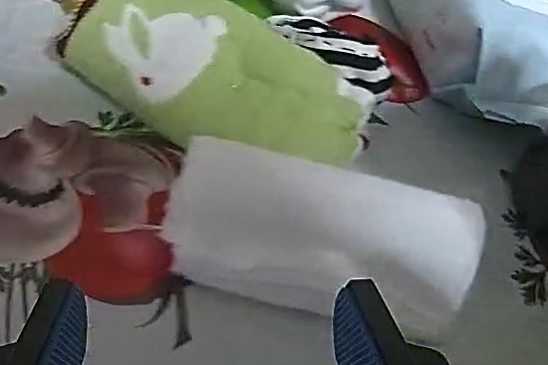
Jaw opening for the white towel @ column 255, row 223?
The white towel @ column 255, row 223: about 4.6 centimeters.
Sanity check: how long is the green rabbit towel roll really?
I make the green rabbit towel roll about 10.8 centimeters.
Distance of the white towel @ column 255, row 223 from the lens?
Approximately 17.9 centimeters.
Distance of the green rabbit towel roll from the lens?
The camera is 21.1 centimeters from the green rabbit towel roll.
